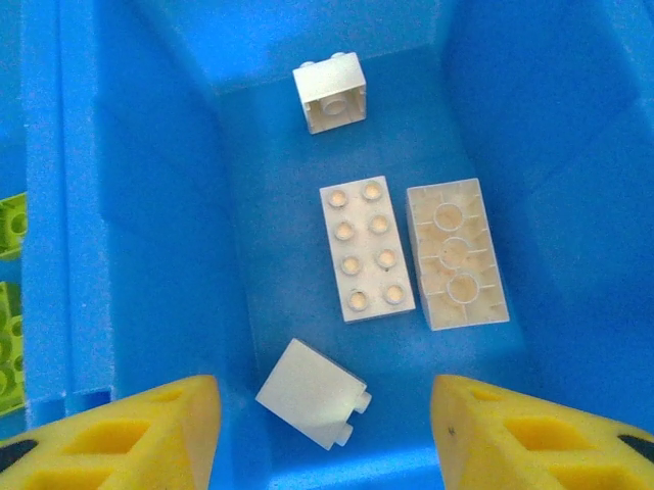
How far away does the small cream lego at (312,393) sit from the point where this was shot? A rough figure will do.
Answer: approximately 17 centimeters
Need depth of the compartment floor at (266,153) from the camera. A rough figure will do.
Answer: approximately 22 centimeters
Between the surface at (460,49) and the surface at (80,376), which is further from where the shot was taken?
Answer: the surface at (460,49)
Looking at this photo, is the surface at (423,294) or the surface at (447,40) farther from where the picture was taken?
Answer: the surface at (447,40)
What is the depth value of the surface at (254,368)? A rough figure will do.
Answer: approximately 19 centimeters
How far off is the surface at (318,90) from whoever took this picture? A rough figure will do.
Answer: approximately 19 centimeters
Camera-to-surface at (250,258) range? A rough figure will do.
Answer: approximately 21 centimeters
